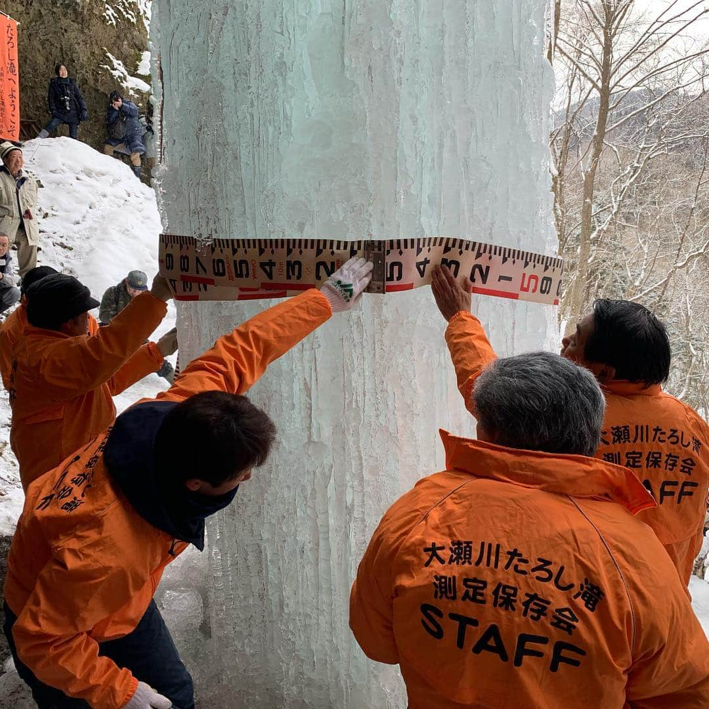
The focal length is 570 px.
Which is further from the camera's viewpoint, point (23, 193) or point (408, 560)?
point (23, 193)

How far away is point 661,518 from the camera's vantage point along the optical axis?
1596 mm

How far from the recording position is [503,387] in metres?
1.11

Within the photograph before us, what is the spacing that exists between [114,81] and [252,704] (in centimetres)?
1155

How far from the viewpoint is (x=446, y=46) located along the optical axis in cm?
204

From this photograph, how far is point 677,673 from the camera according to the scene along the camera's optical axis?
1.00 m

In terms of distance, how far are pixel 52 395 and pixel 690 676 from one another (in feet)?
6.73

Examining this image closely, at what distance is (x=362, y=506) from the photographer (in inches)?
84.3

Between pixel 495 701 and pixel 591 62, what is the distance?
10.4 m

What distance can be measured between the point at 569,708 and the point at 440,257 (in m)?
1.39

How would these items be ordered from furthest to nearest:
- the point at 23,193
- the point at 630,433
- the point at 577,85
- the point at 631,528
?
1. the point at 577,85
2. the point at 23,193
3. the point at 630,433
4. the point at 631,528

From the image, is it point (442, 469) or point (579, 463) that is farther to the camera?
point (442, 469)

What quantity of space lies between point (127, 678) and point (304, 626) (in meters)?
0.95

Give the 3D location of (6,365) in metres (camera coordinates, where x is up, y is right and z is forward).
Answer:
(-0.05, -1.45, 2.36)

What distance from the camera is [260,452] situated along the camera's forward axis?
135cm

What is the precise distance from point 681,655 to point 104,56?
1264 cm

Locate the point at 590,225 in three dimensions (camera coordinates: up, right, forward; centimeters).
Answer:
(209, 383, 919)

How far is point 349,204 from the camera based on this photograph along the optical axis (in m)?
2.02

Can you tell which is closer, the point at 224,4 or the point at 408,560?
the point at 408,560

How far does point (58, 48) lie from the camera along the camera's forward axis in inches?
399

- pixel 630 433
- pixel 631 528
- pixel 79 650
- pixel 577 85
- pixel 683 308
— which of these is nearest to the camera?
pixel 631 528

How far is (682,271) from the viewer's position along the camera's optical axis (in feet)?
36.4

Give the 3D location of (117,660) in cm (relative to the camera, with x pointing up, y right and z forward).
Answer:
(-87, -68, 162)
